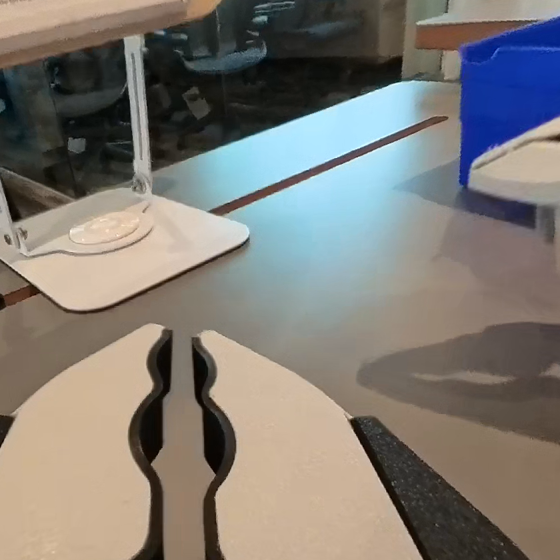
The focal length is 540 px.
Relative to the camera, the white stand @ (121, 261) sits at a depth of 41.8 cm.
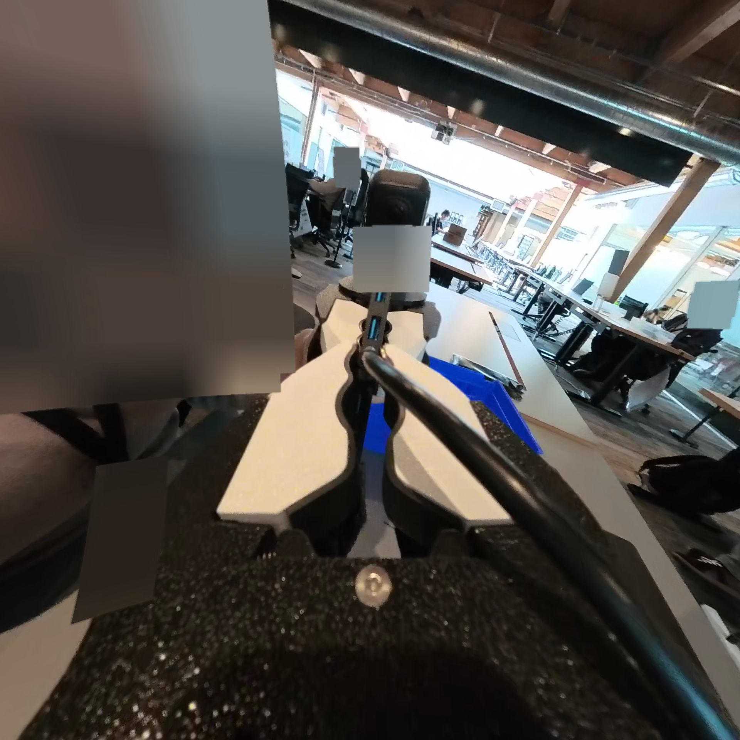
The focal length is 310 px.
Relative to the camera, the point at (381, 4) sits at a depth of 365.4 cm.
